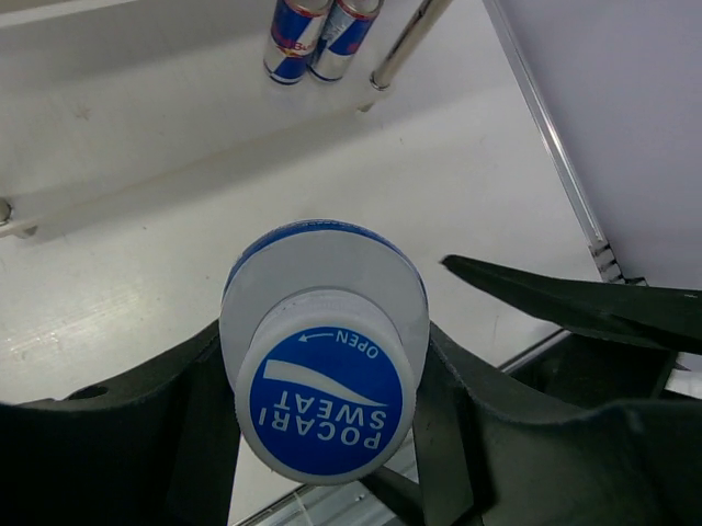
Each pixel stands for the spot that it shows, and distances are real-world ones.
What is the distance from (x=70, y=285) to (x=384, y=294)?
496 mm

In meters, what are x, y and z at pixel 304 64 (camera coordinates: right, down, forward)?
(-0.052, -0.235, 0.496)

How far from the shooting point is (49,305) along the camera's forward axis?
47.0cm

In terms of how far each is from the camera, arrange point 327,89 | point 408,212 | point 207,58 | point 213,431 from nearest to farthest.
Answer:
point 213,431 < point 207,58 < point 327,89 < point 408,212

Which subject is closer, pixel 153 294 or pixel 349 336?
pixel 349 336

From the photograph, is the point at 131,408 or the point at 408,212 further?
the point at 408,212

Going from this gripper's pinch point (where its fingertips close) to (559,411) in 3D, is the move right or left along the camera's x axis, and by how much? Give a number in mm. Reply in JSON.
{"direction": "right", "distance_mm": 38}

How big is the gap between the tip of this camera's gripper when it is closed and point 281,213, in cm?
43.9

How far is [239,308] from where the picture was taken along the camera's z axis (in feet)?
0.337

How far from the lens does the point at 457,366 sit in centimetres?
9.2

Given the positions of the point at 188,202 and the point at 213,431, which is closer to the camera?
the point at 213,431

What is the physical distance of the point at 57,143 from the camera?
1.434 feet

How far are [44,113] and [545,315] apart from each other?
0.506 m

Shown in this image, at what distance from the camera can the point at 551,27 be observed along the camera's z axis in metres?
0.740

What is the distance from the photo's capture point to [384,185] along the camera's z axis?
0.628 m

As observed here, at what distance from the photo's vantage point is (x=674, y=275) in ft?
2.356

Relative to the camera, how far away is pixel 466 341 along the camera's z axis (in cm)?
63.6

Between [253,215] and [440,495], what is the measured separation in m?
0.503

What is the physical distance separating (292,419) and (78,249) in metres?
0.507

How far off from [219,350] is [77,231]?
0.480 meters

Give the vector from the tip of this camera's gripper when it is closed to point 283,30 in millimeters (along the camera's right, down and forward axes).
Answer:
(-62, -261, 291)

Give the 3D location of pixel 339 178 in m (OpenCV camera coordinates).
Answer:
(-0.014, -0.124, 0.607)

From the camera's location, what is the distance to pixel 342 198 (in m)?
0.604

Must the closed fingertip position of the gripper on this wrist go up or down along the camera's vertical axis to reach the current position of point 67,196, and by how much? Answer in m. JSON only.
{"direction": "up", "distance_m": 0.088}

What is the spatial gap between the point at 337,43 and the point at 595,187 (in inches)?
22.43

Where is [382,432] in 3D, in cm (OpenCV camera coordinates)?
(0.6, 3.2, 8.1)

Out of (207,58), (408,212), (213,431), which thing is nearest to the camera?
(213,431)
